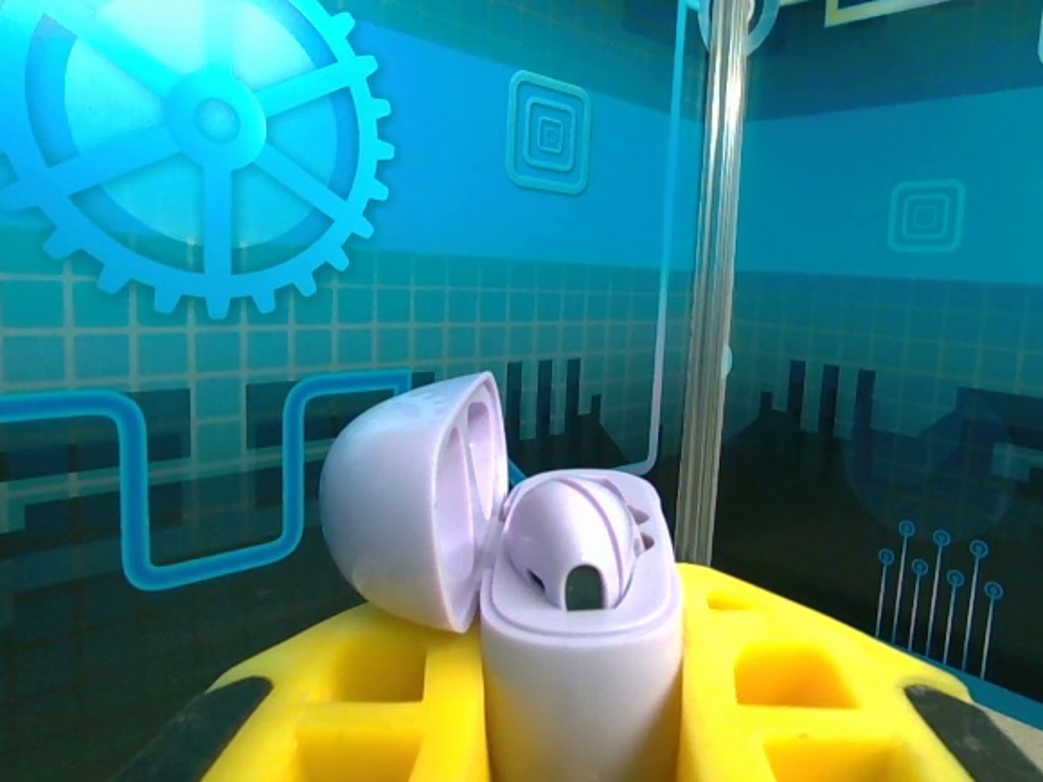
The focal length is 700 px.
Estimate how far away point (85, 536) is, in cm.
48.0
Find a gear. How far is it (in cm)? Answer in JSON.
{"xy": [200, 108], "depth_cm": 50.5}
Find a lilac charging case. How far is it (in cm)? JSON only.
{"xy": [585, 684], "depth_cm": 6.1}
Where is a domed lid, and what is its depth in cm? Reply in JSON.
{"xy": [410, 498], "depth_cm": 6.3}
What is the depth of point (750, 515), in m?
0.918
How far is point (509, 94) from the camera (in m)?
0.696
